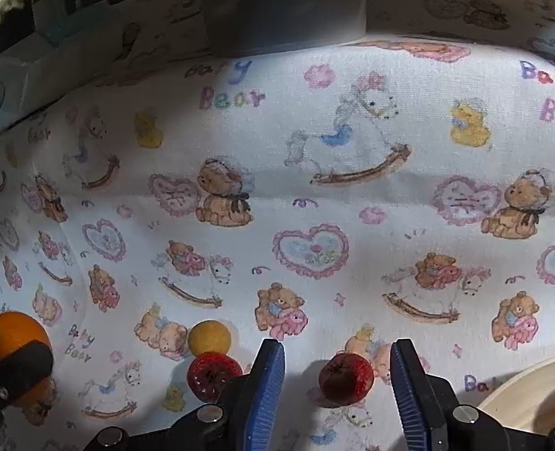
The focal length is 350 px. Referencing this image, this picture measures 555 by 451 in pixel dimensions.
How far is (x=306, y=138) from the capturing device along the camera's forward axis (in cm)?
12.8

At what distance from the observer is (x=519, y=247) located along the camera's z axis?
0.130m

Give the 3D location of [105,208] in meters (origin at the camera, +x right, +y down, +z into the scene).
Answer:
(-0.099, -0.012, 0.181)

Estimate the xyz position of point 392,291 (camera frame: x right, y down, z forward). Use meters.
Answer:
(0.057, 0.033, 0.163)

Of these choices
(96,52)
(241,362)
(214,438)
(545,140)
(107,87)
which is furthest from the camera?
(96,52)

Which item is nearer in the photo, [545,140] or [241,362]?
[545,140]

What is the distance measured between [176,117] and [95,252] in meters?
0.122

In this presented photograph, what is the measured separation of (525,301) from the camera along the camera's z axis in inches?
5.72

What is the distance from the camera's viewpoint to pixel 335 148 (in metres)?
0.128

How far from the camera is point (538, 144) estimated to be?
10.1cm

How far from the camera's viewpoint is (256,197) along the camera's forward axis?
0.153 m

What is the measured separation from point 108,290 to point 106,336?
1.26 inches

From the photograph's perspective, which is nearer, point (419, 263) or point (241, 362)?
point (419, 263)

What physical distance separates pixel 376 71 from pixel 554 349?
173mm

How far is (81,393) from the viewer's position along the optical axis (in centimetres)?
17.3

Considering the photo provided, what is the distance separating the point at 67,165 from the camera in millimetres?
169

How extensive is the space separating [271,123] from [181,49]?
0.135 m

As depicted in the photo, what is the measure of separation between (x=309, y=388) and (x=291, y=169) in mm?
106

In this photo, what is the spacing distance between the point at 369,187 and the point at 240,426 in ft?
0.328

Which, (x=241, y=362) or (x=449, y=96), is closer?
(x=449, y=96)

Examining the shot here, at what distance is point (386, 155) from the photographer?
12.4 centimetres

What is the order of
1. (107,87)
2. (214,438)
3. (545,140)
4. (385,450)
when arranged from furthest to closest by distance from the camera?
(107,87) → (385,450) → (545,140) → (214,438)

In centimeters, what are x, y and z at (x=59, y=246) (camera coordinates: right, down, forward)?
(-16.2, 1.1, 21.8)
